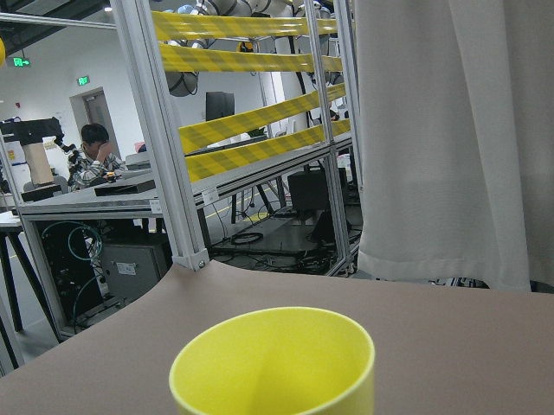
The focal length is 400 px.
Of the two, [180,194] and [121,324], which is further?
[180,194]

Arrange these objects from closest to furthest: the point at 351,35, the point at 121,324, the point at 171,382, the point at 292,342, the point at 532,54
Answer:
the point at 171,382 → the point at 292,342 → the point at 121,324 → the point at 532,54 → the point at 351,35

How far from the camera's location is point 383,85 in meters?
0.902

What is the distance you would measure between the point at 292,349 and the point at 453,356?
140 mm

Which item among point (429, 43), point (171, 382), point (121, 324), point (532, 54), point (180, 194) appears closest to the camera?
point (171, 382)

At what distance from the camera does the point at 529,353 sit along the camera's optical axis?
0.852 feet

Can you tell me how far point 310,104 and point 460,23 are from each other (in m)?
1.433

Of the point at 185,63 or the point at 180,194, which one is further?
the point at 185,63

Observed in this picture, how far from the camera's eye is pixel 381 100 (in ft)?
2.982

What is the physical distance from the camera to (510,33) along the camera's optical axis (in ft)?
2.556

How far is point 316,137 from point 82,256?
4.811 ft

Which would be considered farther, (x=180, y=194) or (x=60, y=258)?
(x=60, y=258)

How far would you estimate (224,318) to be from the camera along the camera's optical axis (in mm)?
386

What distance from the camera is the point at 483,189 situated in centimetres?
87.1

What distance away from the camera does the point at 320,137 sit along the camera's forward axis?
7.445 feet

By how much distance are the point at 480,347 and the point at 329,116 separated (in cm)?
209.9

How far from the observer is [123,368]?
335 millimetres

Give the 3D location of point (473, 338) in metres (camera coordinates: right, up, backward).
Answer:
(0.140, -0.093, -0.287)

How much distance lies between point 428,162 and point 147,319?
72.9 centimetres

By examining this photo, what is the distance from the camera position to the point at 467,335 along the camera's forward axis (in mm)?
290

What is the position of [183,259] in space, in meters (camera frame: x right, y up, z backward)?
(-0.116, -0.063, -0.498)

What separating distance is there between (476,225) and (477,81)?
32.1 centimetres

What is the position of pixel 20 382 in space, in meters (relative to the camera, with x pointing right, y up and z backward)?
(-0.221, -0.150, -0.344)
